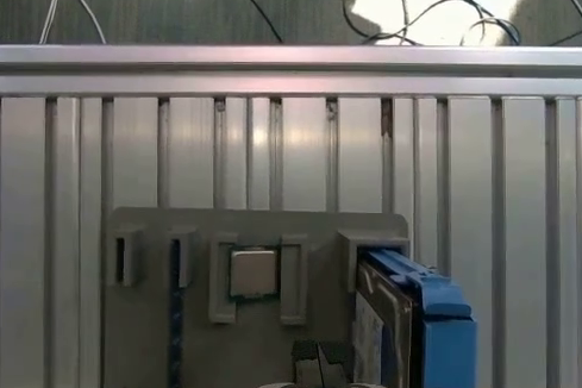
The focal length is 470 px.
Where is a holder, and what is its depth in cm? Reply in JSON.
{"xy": [148, 317], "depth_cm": 32.3}
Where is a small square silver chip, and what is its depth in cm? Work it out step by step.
Location: (255, 271)
Edges: (254, 249), (254, 299)
Size in the image = 299 - 249 = 50 px
Physical size ≈ 3.4 cm
Distance = focal length * physical size / size in the image = 470 * 3.4 / 50 = 32.0 cm
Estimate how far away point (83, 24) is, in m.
1.18
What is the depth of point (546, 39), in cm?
120.7
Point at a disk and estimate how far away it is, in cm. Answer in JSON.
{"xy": [414, 312], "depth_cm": 18.1}
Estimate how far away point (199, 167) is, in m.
0.34
